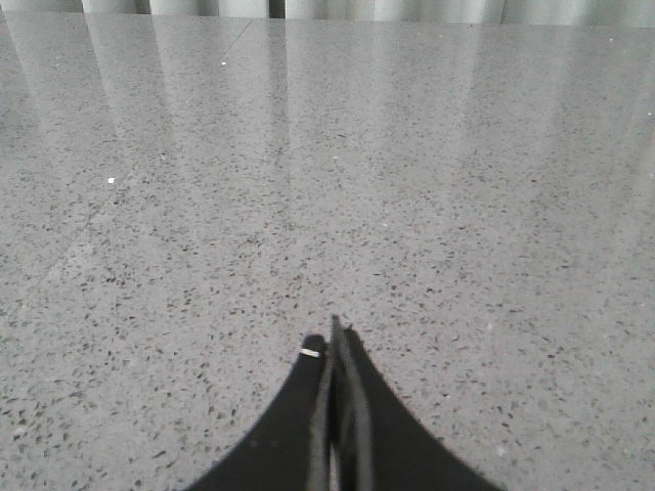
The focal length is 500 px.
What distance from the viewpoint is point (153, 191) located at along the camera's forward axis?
0.916 feet

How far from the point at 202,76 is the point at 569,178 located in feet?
1.038

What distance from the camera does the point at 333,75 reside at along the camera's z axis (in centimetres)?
46.1

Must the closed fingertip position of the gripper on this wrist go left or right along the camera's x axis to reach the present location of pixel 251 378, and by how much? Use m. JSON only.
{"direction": "left", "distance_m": 0.028}

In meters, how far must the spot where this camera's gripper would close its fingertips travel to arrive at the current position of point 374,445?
0.046

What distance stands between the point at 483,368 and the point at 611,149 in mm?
226

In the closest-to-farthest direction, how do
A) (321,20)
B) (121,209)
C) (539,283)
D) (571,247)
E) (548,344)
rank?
1. (548,344)
2. (539,283)
3. (571,247)
4. (121,209)
5. (321,20)

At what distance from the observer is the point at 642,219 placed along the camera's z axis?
0.262m

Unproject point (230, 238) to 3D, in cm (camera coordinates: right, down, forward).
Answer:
(-4.5, 0.3, 24.3)

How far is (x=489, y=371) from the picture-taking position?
0.584 feet

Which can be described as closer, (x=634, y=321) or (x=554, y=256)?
(x=634, y=321)

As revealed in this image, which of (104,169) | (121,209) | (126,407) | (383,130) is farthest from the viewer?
(383,130)

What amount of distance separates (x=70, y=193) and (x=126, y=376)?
5.62 inches

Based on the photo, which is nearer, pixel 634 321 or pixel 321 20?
pixel 634 321

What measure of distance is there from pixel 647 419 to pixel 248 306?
0.144 m

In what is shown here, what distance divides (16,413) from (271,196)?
6.09 inches

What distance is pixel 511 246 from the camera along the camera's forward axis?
24.1 cm

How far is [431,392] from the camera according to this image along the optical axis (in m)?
0.170

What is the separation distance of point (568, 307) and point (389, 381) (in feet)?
0.281

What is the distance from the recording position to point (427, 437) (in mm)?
73

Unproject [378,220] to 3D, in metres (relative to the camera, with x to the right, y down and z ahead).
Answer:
(0.028, -0.007, 0.258)

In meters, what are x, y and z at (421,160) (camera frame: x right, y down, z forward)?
(0.061, -0.046, 0.316)

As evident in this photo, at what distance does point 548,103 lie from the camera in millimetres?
402

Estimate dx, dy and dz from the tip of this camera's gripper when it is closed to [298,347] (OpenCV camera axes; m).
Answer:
(-0.013, 0.010, 0.070)

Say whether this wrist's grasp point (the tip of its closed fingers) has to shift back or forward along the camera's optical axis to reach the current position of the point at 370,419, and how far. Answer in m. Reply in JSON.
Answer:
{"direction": "back", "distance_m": 0.039}

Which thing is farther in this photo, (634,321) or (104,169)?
(104,169)

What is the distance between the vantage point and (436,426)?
0.160 meters
